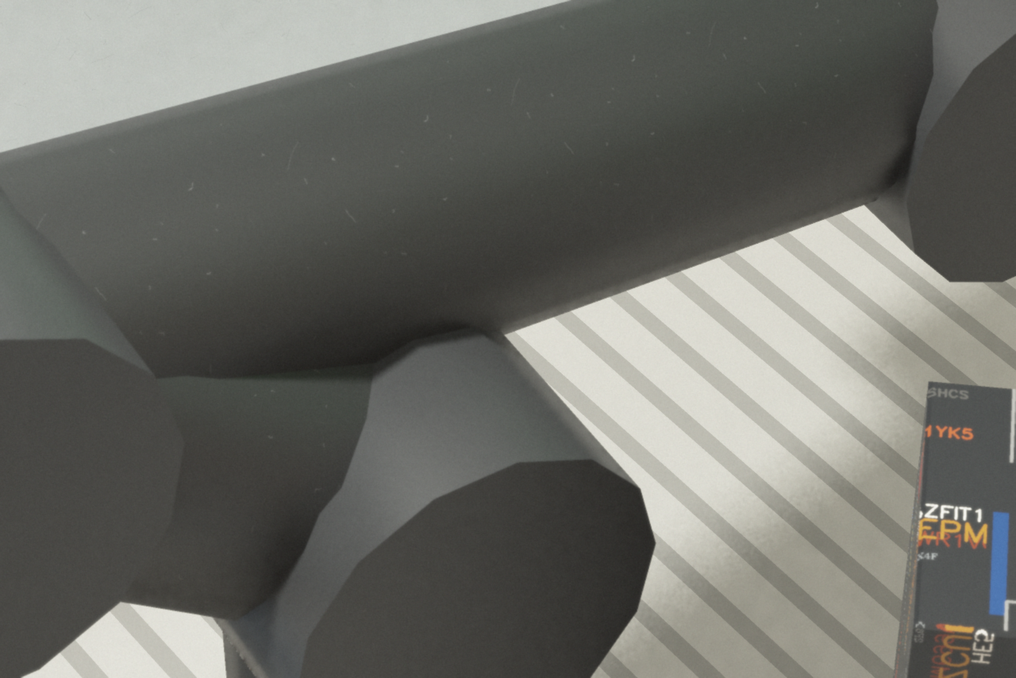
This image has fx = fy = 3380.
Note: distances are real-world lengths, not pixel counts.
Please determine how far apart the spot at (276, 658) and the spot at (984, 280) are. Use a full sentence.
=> Measured in 3D, the distance from the spot at (276, 658) to the spot at (984, 280) is 222 mm.
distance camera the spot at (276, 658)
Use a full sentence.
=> From where the picture was taken, the spot at (276, 658) is about 605 mm away.
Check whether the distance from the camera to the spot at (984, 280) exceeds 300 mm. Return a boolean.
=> true
